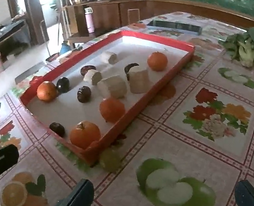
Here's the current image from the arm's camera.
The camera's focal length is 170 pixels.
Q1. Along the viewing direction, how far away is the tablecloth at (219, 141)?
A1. 6.9 in

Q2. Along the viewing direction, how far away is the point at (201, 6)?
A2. 40.9 in

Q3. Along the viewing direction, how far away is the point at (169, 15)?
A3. 24.1 in

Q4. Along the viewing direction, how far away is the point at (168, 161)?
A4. 6.6 in

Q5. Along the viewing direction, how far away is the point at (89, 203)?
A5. 3.6 in

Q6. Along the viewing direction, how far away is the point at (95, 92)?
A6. 10.7 in

